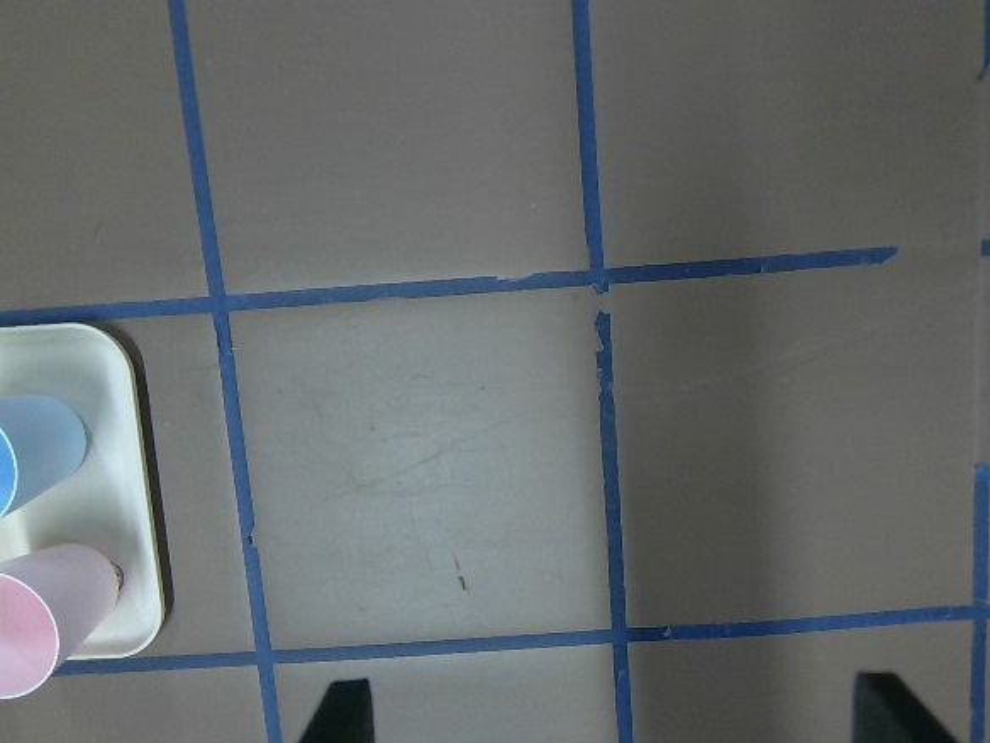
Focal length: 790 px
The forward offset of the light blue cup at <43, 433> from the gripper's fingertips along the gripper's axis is 300 mm.
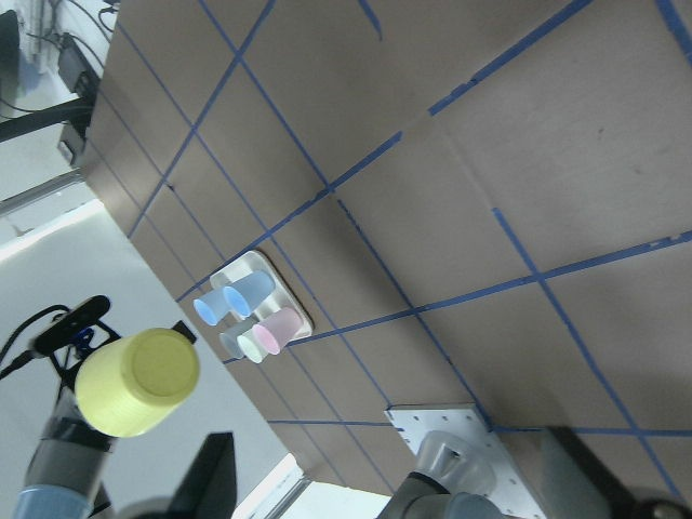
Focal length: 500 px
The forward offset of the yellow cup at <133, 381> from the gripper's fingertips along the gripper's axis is 253 mm.
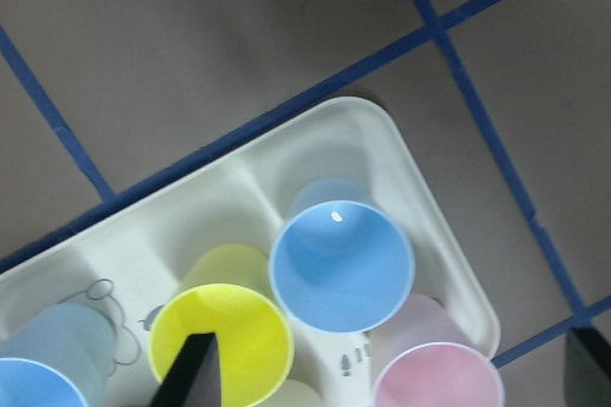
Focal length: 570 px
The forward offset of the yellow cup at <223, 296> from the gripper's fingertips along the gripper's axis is 207 mm.
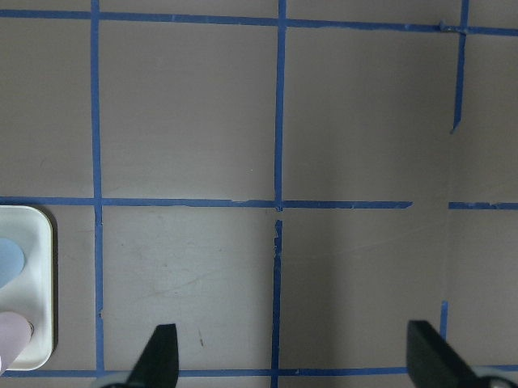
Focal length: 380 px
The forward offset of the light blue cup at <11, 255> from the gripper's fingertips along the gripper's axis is 302 mm.
